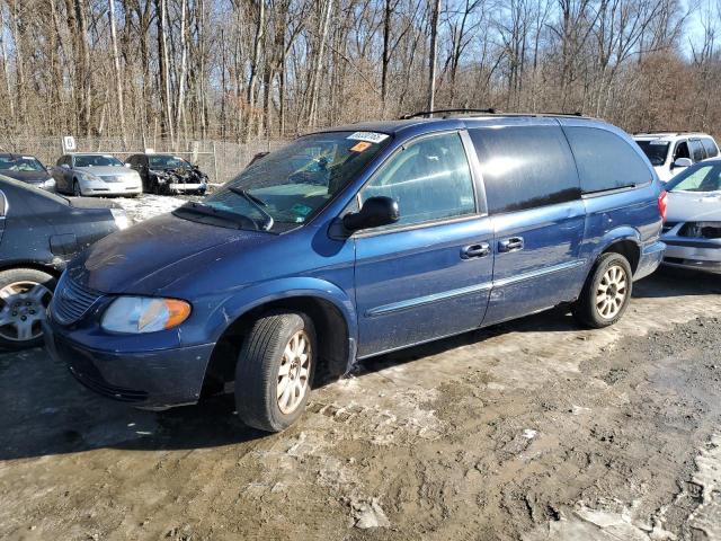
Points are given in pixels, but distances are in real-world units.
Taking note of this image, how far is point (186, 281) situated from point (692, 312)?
17.4ft

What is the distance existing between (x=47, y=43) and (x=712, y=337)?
3063cm

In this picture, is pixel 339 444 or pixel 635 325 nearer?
pixel 339 444

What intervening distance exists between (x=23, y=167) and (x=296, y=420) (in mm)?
14493

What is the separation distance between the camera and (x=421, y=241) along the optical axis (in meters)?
3.65

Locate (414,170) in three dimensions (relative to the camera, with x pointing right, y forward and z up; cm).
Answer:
(37, 376, 68)

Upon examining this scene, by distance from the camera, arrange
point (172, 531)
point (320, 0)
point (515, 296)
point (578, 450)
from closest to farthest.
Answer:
point (172, 531), point (578, 450), point (515, 296), point (320, 0)

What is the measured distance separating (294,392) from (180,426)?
2.45 ft

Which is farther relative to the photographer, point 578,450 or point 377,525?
point 578,450

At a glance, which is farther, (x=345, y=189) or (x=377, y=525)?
(x=345, y=189)

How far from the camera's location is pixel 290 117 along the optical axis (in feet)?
106

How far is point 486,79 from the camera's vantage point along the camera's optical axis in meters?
46.7

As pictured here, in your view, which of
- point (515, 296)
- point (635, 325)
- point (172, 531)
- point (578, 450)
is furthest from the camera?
point (635, 325)

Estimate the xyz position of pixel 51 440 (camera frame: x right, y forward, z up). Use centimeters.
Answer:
(-181, 323, -99)

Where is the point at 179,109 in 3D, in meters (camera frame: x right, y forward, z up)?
(-9.87, 30.06, 8.76)

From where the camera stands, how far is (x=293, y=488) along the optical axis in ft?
9.24

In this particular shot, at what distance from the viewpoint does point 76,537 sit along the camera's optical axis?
2461 millimetres

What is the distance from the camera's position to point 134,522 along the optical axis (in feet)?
8.41

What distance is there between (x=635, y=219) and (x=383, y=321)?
2.98 meters

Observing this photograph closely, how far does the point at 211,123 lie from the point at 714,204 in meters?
31.5

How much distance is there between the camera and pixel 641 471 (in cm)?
298

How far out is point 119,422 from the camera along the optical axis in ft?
11.3

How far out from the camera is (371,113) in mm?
26031
